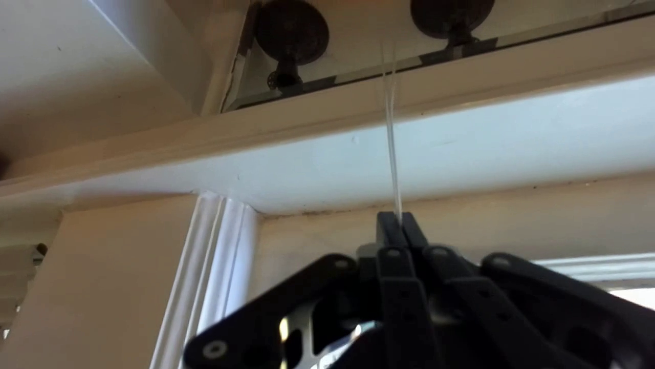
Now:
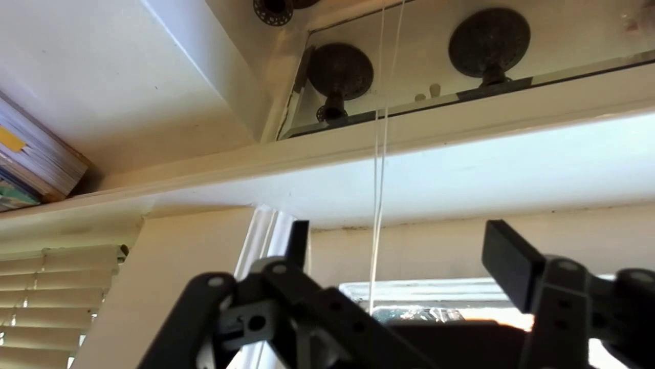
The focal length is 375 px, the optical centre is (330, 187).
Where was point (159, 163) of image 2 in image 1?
[80, 143]
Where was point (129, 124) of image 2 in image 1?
[33, 97]
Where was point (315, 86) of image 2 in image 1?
[264, 49]
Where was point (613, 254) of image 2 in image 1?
[597, 232]
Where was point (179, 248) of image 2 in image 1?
[108, 246]
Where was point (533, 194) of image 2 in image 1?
[514, 169]
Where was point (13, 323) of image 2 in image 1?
out of view
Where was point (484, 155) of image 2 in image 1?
[465, 127]
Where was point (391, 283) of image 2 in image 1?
hidden
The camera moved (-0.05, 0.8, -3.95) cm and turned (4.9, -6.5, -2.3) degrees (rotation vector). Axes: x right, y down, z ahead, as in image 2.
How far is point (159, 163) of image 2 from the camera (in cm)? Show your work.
In image 1: (80, 143)
Lens distortion: small
With the camera's turn undone = (80, 143) rotated by (-4.9, 6.5, 2.3) degrees = (140, 169)
Shift in x = 140 - 159 = -19 px
Pixels from centre = 140 - 330 = -190 px
Depth = (focal length × move right - pixels from centre × move ahead) / shift = (375 × (-0.05) - (-190) × (-3.95)) / (-19) = (-18.75 - 750.5) / (-19) = -769.25 / (-19) = 40.5 cm
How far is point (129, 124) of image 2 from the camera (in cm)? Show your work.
In image 1: (33, 97)
Lens distortion: small
With the camera's turn undone = (33, 97) rotated by (-4.9, 6.5, 2.3) degrees = (104, 126)
Shift in x = 104 - 129 = -25 px
Pixels from centre = 104 - 330 = -226 px
Depth = (focal length × move right - pixels from centre × move ahead) / shift = (375 × (-0.05) - (-226) × (-3.95)) / (-25) = (-18.75 - 892.7) / (-25) = -911.45 / (-25) = 36.5 cm
